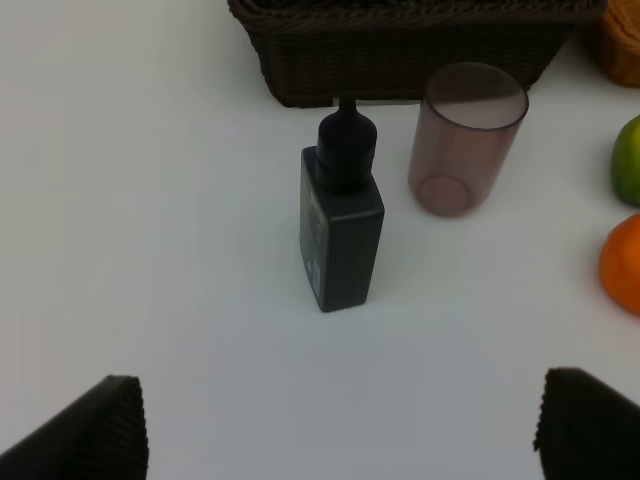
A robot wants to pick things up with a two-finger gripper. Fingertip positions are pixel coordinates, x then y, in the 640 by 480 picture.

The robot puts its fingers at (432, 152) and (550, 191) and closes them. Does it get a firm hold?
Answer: No

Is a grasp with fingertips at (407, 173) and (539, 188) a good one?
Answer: No

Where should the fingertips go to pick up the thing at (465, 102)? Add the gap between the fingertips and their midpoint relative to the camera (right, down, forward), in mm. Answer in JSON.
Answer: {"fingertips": [[402, 113], [530, 148]], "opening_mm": 89, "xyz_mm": [96, -77, 420]}

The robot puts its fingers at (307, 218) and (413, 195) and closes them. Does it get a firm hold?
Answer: No

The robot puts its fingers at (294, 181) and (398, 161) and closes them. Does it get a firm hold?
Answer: Yes

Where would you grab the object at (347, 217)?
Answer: [[298, 175], [391, 160]]

